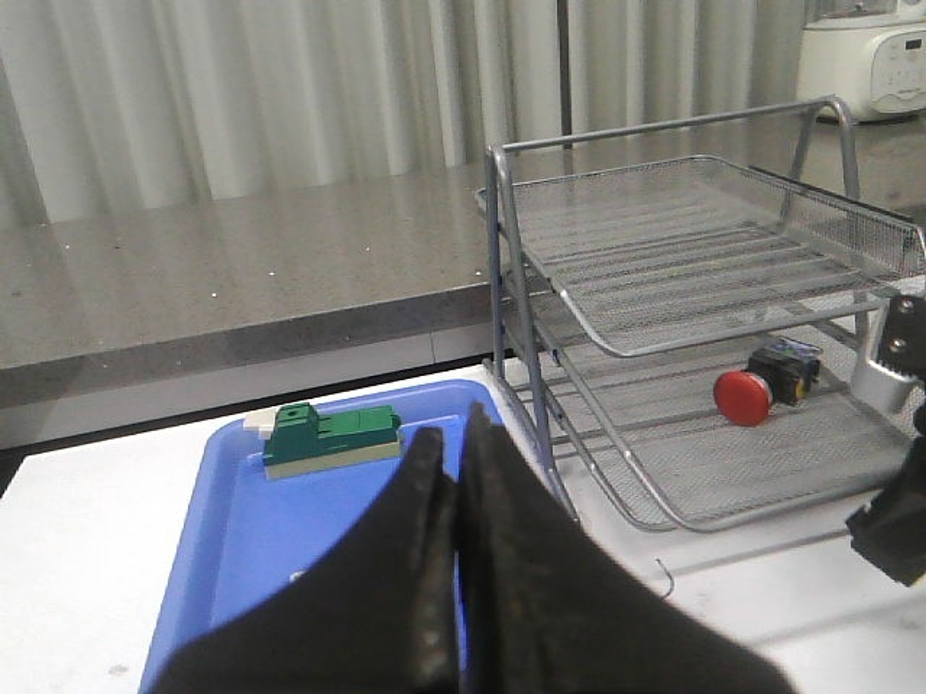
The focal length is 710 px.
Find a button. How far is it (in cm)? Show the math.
Location: (764, 386)
Opposite edges: (714, 398), (771, 398)
Size in pixels = 771 - 714 = 57 px
True size ≈ 4.9 cm
Distance = focal length × true size / size in pixels = 710 × 4.9 / 57 = 61.0 cm
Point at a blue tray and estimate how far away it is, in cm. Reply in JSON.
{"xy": [246, 535], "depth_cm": 55.7}
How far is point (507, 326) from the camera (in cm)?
68.4
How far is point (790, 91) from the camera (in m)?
1.429
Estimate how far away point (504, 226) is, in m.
0.604
